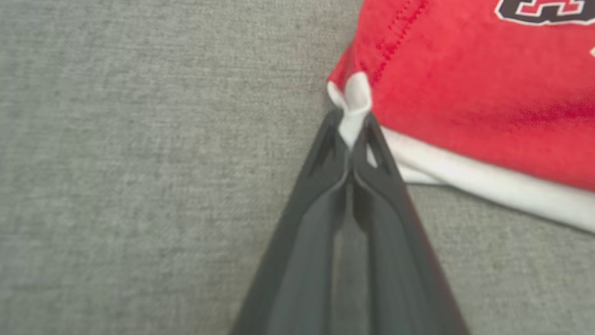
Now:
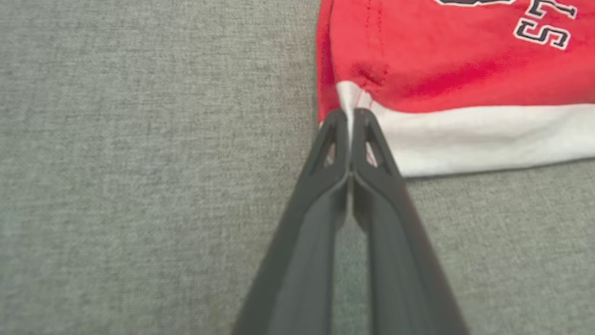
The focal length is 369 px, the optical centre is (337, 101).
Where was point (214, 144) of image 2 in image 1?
moved
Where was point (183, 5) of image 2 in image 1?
[122, 180]
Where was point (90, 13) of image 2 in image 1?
out of view
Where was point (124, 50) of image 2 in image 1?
[13, 282]
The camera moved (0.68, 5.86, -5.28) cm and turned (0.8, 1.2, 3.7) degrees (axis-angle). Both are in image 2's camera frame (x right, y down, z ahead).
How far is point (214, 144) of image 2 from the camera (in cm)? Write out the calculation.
Match in image 1: it moved, so can't triangulate
Estimated depth ≈ 10.9 cm
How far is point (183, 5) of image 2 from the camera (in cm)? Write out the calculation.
Match in image 1: (122, 180)
Lens distortion: small
Without the rotation = (122, 180) rotated by (-0.8, -1.2, -3.7) degrees = (117, 201)
Shift in y = 201 − 5 = 196 px
Pixels from centre = 201 − 101 = 100 px
Depth = (focal length × move down − pixels from centre × move ahead) ÷ shift = (369 × 5.86 − 100 × (-5.28)) ÷ 196 = (2162.34 − (-528)) ÷ 196 = 2690.34 ÷ 196 = 13.7 cm
